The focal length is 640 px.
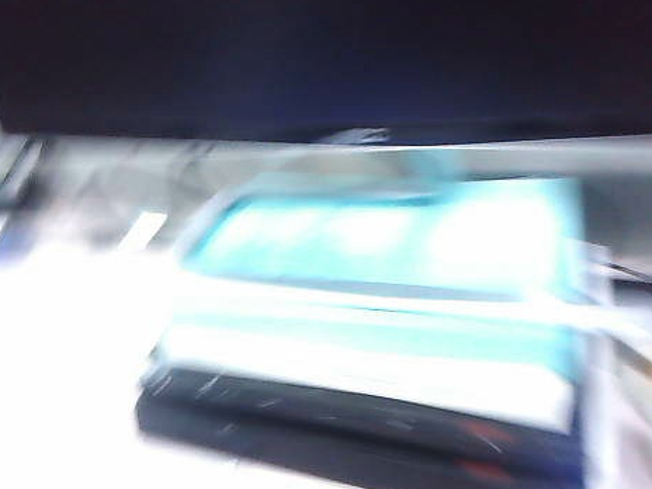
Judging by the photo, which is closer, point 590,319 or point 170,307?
point 590,319

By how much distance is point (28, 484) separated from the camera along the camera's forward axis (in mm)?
414

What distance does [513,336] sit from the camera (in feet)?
1.190

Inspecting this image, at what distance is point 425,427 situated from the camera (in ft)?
1.223

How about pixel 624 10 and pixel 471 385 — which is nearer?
pixel 624 10

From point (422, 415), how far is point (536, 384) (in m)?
0.066

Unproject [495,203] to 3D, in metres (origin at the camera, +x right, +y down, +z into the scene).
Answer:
(0.124, -0.030, 0.479)

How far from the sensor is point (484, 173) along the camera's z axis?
564 millimetres

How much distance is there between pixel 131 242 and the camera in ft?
2.235

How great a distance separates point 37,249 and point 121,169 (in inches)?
5.59

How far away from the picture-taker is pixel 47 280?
63.8 cm

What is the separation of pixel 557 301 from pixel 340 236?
0.155m

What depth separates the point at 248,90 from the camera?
38.9 cm

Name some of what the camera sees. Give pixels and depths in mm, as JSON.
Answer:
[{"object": "stacked books", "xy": [399, 329], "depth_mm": 382}]

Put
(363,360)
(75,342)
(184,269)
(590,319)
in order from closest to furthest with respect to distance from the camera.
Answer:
(590,319) < (363,360) < (184,269) < (75,342)

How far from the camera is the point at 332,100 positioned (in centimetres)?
38.0

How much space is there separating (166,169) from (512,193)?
33.5cm

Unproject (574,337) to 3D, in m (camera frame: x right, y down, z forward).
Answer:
(0.135, 0.051, 0.355)
